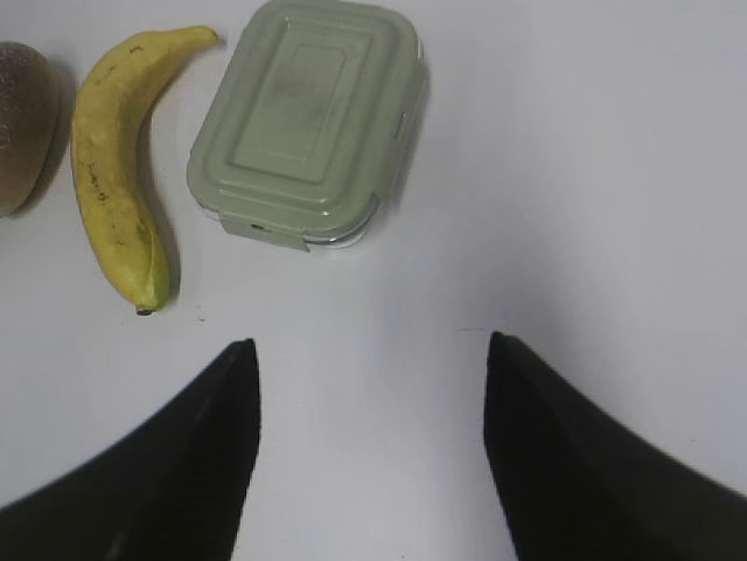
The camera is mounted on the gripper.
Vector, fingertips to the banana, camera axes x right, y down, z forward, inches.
-6.1, -5.0, 9.1
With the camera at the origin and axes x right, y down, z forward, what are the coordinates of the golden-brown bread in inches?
-8.3, -4.0, 13.8
